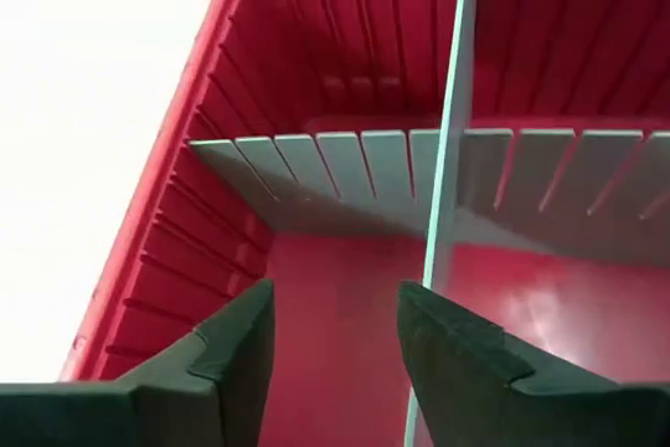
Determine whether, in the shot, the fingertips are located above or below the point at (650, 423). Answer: Above
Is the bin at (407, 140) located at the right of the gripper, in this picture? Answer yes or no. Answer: Yes
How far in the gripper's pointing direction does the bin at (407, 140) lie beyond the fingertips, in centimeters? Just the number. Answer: 16.0
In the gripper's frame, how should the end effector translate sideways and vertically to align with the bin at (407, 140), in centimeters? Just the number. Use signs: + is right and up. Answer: (5.8, 2.1)
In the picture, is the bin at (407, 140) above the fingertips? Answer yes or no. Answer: Yes
